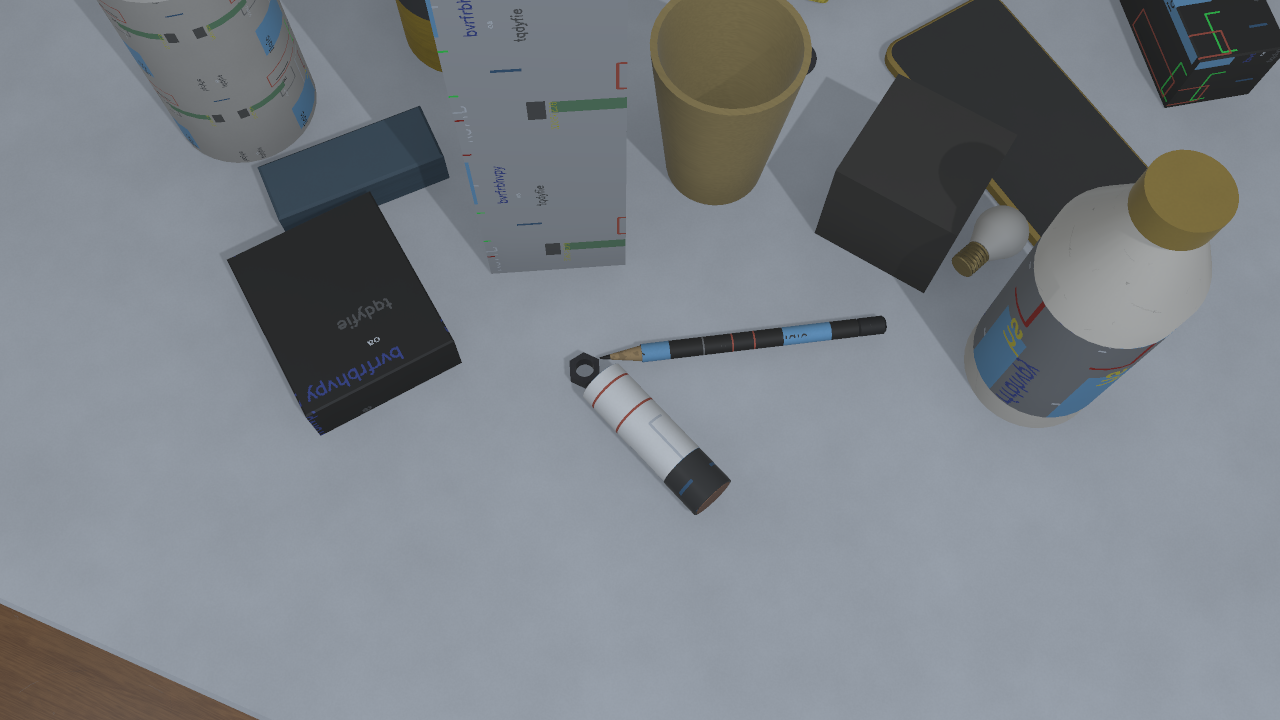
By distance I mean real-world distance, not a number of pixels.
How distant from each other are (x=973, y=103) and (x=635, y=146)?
0.163 m

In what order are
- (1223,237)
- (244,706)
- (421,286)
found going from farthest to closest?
(1223,237) → (421,286) → (244,706)

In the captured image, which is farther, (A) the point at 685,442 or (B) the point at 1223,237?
(B) the point at 1223,237

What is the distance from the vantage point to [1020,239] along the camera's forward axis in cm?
51.8

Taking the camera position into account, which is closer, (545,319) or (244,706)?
(244,706)

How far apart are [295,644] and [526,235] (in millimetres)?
192

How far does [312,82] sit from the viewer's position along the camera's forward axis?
550 millimetres

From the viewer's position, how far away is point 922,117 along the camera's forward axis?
497 mm

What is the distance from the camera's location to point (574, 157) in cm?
44.1

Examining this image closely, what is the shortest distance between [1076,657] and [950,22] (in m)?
0.305

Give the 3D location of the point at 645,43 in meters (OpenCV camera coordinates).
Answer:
(0.003, -0.156, 0.576)

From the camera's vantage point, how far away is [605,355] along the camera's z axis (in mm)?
512

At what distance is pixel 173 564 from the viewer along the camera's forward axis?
48.1 cm

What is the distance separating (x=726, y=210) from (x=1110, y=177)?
0.180m

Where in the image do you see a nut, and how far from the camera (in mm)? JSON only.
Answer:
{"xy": [583, 361], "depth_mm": 511}

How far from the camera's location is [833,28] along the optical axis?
1.907 ft

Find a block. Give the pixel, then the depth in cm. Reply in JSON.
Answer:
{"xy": [356, 168], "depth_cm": 52.4}

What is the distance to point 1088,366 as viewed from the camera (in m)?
0.438

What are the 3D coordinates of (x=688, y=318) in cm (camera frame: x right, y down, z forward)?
(2.2, -1.9, 52.4)
